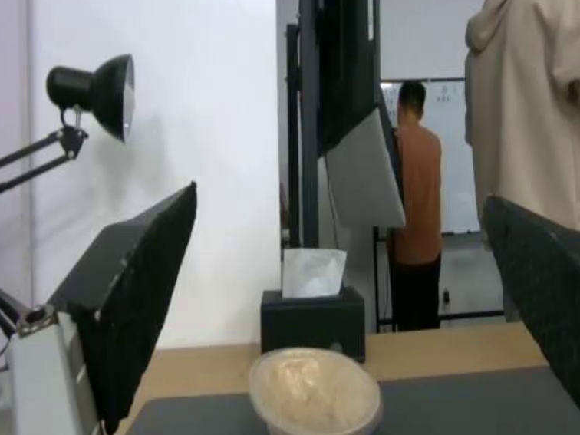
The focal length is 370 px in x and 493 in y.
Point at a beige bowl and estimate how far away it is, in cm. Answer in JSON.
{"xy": [317, 400], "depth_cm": 50.1}
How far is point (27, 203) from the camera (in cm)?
78.5
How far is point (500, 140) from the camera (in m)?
1.26
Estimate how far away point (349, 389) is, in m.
0.48
